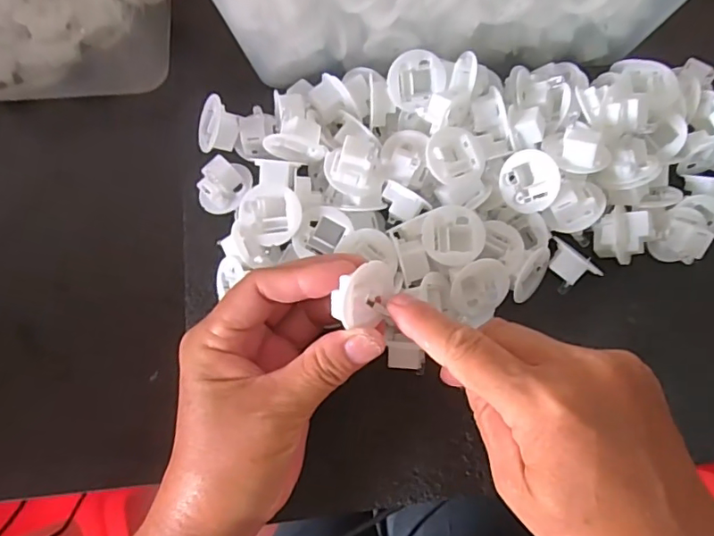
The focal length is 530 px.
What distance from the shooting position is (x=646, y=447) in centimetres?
18.6

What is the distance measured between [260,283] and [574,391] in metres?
0.14

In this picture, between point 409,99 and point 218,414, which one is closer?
point 218,414

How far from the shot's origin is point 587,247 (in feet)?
0.98

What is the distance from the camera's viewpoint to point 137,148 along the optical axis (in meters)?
0.35

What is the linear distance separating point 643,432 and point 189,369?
18.5 cm

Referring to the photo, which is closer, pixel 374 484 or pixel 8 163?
pixel 374 484

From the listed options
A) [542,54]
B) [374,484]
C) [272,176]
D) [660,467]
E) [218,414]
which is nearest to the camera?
[660,467]

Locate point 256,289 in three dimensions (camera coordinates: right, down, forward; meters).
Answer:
(-0.044, 0.010, 0.235)

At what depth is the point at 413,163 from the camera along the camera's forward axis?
288 millimetres

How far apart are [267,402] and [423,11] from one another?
0.21 meters

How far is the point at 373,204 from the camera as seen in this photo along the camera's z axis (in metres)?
0.29

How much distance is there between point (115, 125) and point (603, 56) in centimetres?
32.0

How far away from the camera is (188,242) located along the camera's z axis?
312 millimetres

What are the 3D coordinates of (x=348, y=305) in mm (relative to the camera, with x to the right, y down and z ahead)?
(-3, 16, 226)

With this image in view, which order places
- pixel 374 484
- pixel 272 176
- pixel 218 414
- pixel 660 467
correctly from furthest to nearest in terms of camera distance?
pixel 272 176 > pixel 374 484 > pixel 218 414 > pixel 660 467

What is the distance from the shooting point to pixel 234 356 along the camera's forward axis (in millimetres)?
235

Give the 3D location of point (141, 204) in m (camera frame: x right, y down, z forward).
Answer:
(-0.141, -0.042, 0.357)

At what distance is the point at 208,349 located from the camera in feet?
0.77

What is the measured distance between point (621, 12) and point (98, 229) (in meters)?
0.34

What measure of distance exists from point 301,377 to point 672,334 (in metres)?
0.21

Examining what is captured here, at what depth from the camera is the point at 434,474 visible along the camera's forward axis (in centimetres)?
26.9

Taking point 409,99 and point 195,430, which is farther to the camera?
point 409,99
